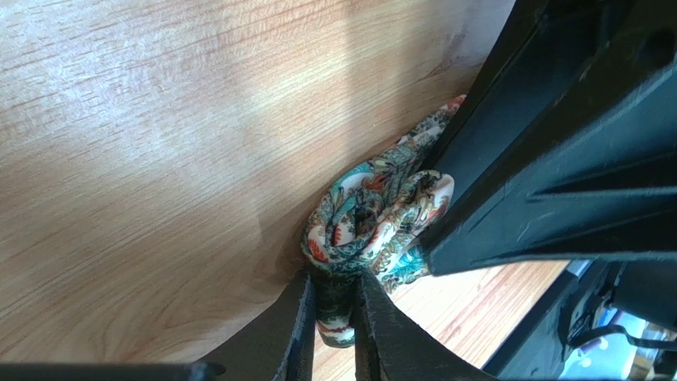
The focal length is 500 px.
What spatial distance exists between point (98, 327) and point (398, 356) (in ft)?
0.22

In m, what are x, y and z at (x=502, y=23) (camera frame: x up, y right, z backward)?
(0.063, 0.062, -0.191)

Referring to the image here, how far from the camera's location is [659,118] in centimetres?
12.3

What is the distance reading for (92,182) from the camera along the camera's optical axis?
97 millimetres

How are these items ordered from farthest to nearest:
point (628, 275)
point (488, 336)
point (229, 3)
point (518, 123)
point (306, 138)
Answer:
point (628, 275), point (488, 336), point (518, 123), point (306, 138), point (229, 3)

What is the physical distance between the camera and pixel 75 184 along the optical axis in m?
0.09

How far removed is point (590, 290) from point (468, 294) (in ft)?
0.66

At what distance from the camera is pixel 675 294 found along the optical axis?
0.39 meters

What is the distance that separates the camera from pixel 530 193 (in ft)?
0.43

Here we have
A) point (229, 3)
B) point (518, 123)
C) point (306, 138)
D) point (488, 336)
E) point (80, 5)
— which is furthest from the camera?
point (488, 336)

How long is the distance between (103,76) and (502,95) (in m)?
0.11

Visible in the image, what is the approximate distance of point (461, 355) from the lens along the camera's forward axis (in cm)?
26.8

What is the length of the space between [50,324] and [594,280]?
398mm

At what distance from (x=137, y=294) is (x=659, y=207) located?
141 millimetres

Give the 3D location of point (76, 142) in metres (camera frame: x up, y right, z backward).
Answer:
(0.009, -0.049, -0.092)

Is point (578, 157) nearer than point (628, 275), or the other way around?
point (578, 157)

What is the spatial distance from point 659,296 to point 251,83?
41.4cm

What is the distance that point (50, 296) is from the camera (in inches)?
3.82

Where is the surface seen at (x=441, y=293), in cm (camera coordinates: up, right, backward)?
(-4.7, 4.7, -22.6)

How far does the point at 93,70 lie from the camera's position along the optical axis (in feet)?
0.30

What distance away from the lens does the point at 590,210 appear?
140mm

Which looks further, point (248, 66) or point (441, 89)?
point (441, 89)

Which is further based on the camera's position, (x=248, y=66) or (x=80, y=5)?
(x=248, y=66)
